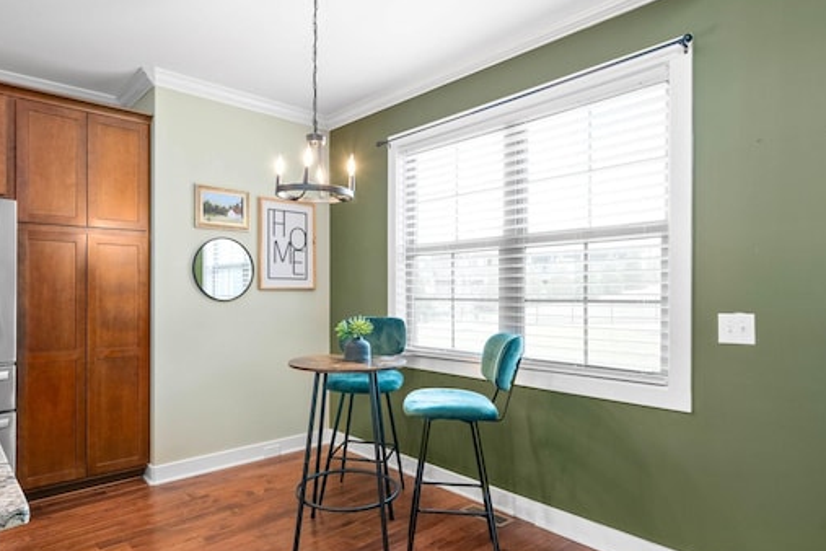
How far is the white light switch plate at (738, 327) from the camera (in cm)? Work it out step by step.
Opposite edges: (717, 328), (755, 328)
Real size ≈ 15.3 cm
Apparent size = 755 - 717 = 38 px
Focal length ≈ 530 px
Depth = focal length · real size / apparent size = 530 · 15.3 / 38 = 213.4 cm
